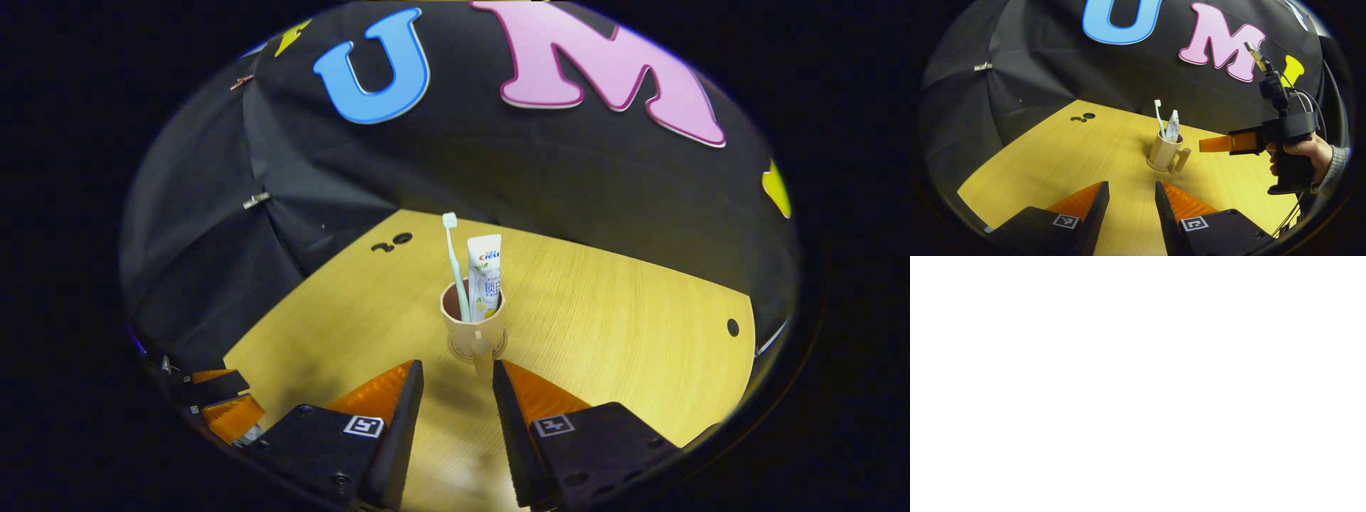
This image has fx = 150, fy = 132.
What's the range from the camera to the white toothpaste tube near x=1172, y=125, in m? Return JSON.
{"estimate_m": 0.373}
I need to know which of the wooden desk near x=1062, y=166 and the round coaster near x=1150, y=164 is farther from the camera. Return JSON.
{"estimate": "round coaster"}
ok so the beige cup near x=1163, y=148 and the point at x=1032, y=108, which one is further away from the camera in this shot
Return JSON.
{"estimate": "point at x=1032, y=108"}
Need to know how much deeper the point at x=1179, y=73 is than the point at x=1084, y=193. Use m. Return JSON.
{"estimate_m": 0.404}
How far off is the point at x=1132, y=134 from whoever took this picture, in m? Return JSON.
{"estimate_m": 0.558}
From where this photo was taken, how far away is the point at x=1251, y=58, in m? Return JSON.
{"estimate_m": 0.402}
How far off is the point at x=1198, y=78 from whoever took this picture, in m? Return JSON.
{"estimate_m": 0.522}
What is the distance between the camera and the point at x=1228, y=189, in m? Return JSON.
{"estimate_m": 0.366}
